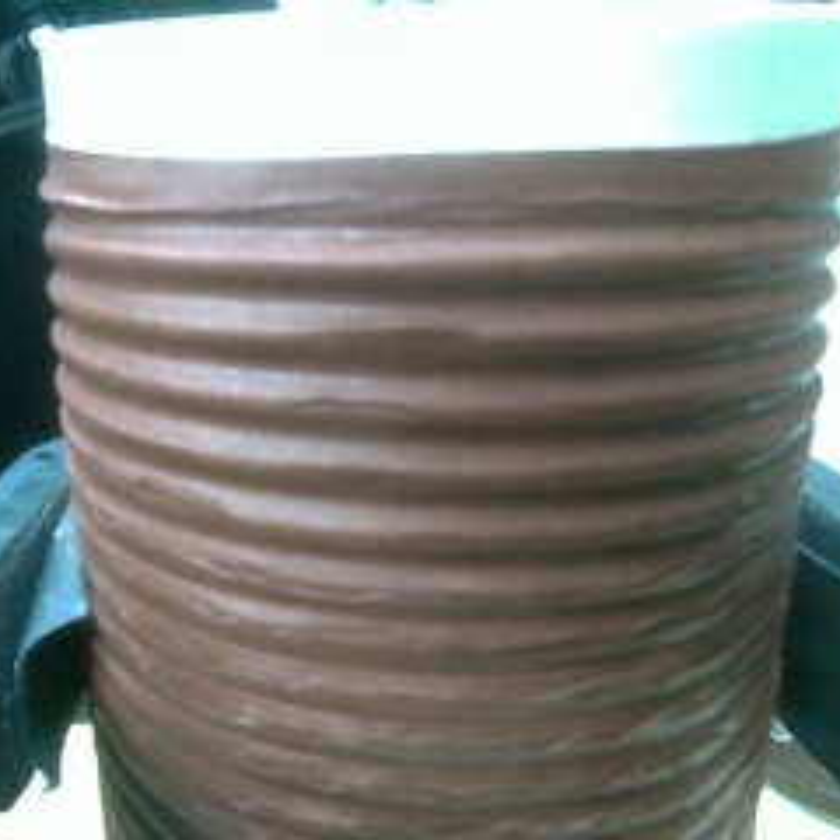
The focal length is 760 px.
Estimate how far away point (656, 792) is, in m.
0.06
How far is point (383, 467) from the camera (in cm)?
5.3
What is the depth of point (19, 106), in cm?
128.3
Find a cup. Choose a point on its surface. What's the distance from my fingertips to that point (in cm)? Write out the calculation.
Where the fingertips would meet: pixel (395, 465), depth ≈ 11.2 cm
Cup: pixel (432, 526), depth ≈ 5.3 cm
Ahead = object depth − fingertip depth = 5.3 − 11.2 = -5.9 cm
Right of the fingertips ≈ -0.2 cm
Down from the fingertips ≈ 0.1 cm
Straight-line distance = √(ahead² + right² + down²) = √((-5.9)² + (-0.2)² + 0.1²) = 5.9 cm
